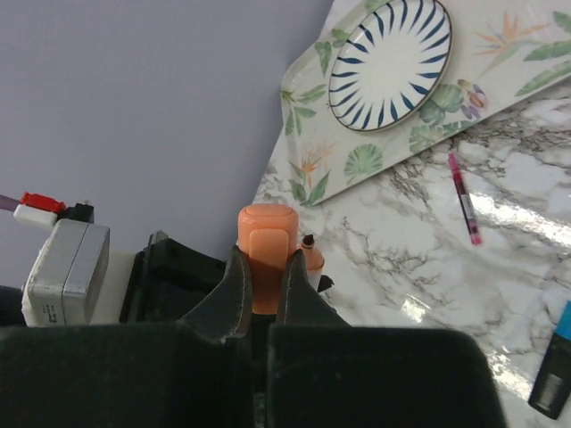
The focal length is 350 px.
Give the depth of the point at (219, 117) relative to the camera.
approximately 657 mm

How far back from the lens is the point at (258, 294)?
approximately 97 mm

How far is the point at (366, 66) from me, looking through this camera?
approximately 543 mm

Is it more than 300 mm from the camera to the point at (37, 103)? (Y/N)
Y

